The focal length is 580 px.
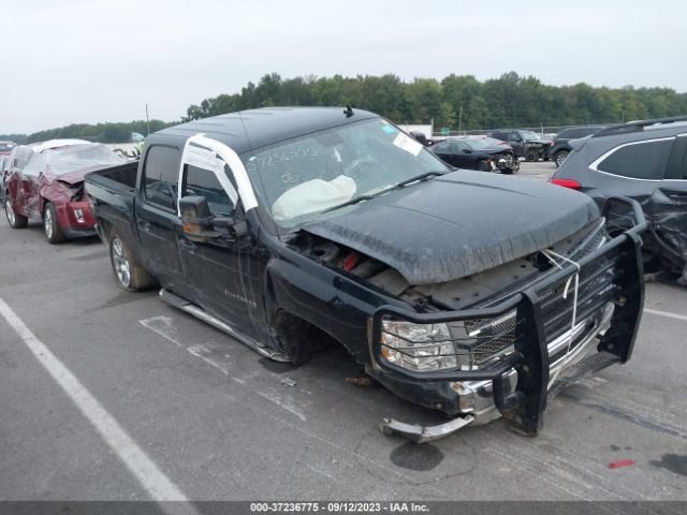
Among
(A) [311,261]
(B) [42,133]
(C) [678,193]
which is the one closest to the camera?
(A) [311,261]

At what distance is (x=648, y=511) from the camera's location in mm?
2719

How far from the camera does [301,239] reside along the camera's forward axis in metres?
3.72

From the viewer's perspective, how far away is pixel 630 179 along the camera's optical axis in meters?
5.80

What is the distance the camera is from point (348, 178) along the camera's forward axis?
4.31m

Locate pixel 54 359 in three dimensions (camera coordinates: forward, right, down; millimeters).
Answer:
(5094, -2554, 905)

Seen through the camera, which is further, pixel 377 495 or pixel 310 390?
pixel 310 390

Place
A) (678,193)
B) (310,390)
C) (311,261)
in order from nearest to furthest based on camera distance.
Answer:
1. (311,261)
2. (310,390)
3. (678,193)

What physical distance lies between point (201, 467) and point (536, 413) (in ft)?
6.25

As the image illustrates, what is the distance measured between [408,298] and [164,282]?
3.39m

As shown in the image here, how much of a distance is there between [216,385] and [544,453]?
237 cm

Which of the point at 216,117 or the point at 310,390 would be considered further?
the point at 216,117

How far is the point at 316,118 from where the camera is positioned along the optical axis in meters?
4.83

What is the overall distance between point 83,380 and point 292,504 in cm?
249

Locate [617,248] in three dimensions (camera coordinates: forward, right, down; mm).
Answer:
(3479, 1654, -55)

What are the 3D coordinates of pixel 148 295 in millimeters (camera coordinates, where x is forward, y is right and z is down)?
(6797, -2295, 449)

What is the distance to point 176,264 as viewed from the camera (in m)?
5.17

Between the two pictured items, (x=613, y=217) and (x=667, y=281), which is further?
(x=667, y=281)

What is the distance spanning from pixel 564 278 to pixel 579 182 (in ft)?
11.2

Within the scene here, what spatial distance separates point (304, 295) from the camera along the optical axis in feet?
11.4

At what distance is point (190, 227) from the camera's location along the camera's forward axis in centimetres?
409

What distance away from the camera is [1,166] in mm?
20062

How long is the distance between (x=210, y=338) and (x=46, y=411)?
1501 mm
